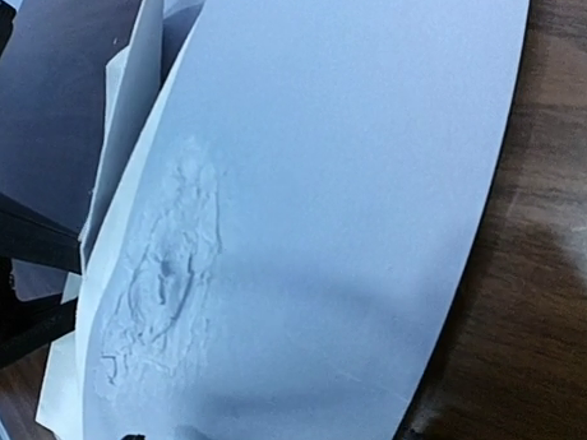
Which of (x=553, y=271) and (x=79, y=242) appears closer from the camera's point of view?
(x=553, y=271)

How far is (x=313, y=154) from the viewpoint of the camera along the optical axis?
0.112 m

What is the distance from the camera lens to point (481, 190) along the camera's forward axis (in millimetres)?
93

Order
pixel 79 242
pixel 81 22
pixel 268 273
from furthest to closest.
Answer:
1. pixel 81 22
2. pixel 79 242
3. pixel 268 273

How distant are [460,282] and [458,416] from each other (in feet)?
0.105

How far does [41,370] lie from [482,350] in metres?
0.242

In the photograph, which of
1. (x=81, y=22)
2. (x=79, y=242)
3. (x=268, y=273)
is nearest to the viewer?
(x=268, y=273)

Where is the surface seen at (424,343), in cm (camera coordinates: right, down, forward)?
(3.0, 2.8, 9.4)

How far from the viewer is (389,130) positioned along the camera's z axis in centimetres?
10.3

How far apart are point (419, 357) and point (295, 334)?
0.104ft

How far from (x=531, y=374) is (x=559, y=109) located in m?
0.061

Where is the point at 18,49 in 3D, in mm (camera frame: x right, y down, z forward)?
(-293, -188, 376)

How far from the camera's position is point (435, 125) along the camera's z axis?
3.84 inches

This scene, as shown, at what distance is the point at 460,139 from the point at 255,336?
7.2cm

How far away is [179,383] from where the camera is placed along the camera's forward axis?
0.404 ft

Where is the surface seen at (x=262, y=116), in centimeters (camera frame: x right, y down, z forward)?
(-0.9, -3.0, 12.1)

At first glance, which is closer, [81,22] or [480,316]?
[480,316]

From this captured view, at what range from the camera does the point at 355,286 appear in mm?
102

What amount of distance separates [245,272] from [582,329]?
8.6cm

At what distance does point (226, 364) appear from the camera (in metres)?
0.116

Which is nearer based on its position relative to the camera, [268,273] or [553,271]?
[553,271]

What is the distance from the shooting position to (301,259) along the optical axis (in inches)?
4.29

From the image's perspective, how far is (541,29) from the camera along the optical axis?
0.091m
